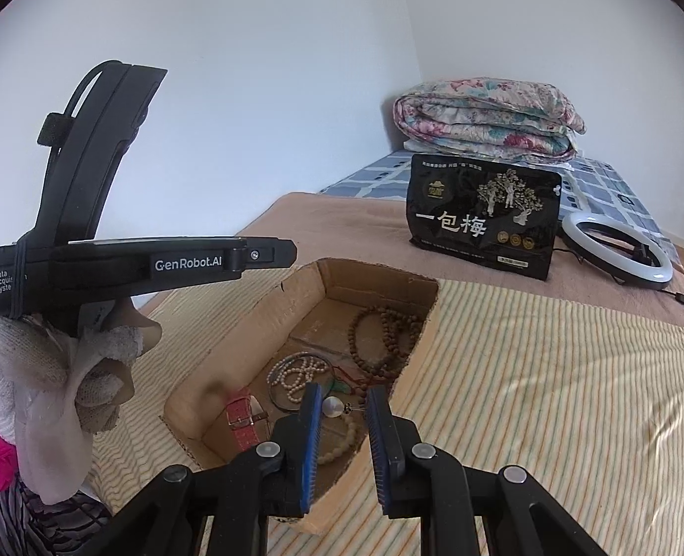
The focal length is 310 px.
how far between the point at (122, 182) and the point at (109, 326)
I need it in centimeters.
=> 46.9 cm
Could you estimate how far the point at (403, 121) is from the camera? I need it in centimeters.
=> 109.2 cm
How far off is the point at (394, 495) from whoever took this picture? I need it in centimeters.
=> 5.7 cm
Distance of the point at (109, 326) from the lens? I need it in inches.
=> 4.5 in
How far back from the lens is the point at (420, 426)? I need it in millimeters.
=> 237 mm
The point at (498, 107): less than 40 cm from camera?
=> No
